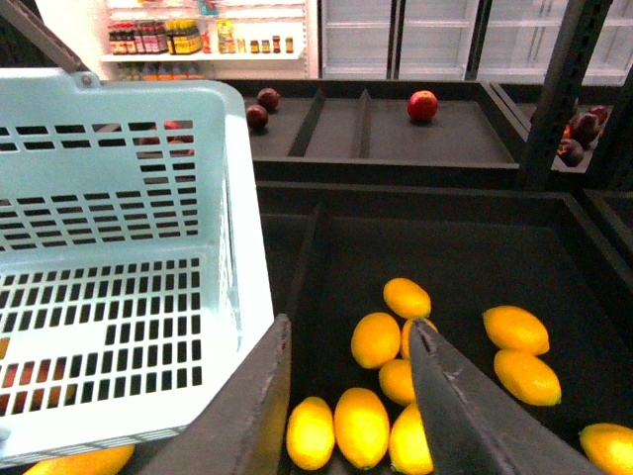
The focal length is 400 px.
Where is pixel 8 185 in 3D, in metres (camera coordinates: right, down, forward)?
(-0.294, -0.054, 0.371)

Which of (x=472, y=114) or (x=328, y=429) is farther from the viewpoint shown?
(x=472, y=114)

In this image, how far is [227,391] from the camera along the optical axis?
0.071 metres

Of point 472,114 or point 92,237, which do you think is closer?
point 92,237

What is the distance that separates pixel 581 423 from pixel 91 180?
0.623m

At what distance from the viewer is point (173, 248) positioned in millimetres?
464

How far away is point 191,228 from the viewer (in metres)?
0.452

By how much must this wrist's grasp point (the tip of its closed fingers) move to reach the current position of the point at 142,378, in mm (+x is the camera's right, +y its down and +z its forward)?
(-170, 105, 264)

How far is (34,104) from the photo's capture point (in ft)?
1.069

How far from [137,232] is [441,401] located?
0.433 meters

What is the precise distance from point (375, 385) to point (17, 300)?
432 millimetres

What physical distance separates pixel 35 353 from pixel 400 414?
408mm

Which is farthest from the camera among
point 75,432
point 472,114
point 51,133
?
point 472,114

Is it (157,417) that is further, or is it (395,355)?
(395,355)

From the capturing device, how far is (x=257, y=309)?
200 mm

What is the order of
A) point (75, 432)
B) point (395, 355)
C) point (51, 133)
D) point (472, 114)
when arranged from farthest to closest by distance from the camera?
point (472, 114) → point (395, 355) → point (51, 133) → point (75, 432)

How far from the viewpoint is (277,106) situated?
56.81 inches

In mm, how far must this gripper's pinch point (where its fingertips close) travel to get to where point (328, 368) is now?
472

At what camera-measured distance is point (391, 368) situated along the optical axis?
51.5 centimetres

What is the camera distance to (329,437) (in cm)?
44.4

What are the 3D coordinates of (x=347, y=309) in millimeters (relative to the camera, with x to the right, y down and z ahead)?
(50, 109, 640)

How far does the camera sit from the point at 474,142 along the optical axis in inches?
43.71

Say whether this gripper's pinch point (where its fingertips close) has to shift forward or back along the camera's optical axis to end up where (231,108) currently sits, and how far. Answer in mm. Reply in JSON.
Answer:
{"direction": "forward", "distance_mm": 231}

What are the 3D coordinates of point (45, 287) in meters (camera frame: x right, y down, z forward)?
(-0.296, 0.049, 0.426)

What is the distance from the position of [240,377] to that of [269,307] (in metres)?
0.129

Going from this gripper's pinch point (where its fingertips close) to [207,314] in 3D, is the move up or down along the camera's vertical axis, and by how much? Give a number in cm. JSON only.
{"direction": "down", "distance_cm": 5.3}

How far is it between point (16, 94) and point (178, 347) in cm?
26.1
